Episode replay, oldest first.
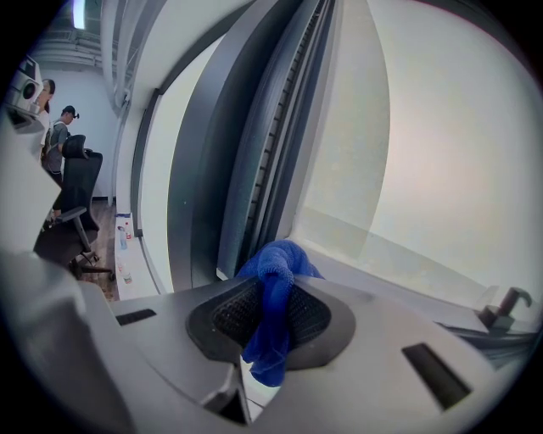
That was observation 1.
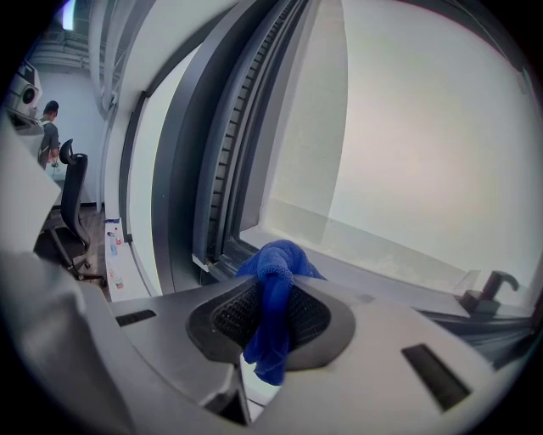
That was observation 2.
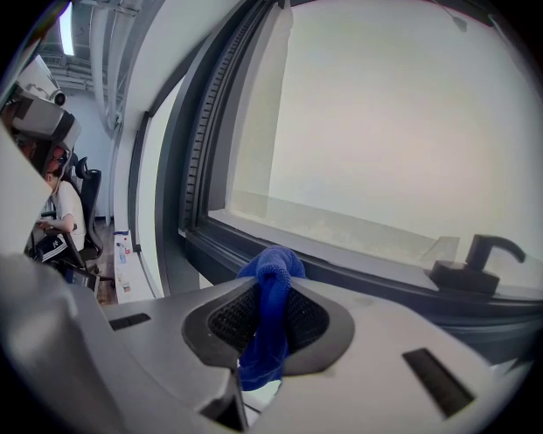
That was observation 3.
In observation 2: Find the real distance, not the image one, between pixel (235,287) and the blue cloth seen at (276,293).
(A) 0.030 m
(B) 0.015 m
(A) 0.030 m

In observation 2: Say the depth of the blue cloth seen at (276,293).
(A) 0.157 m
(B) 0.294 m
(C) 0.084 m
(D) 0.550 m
(C) 0.084 m

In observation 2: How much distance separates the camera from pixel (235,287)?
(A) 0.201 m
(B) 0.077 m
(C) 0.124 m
(B) 0.077 m

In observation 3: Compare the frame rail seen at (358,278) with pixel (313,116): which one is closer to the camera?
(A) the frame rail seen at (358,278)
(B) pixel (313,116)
(A) the frame rail seen at (358,278)

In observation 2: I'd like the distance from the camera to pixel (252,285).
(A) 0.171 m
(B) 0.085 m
(B) 0.085 m

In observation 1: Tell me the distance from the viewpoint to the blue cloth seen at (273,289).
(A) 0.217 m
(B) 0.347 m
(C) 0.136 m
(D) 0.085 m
(D) 0.085 m

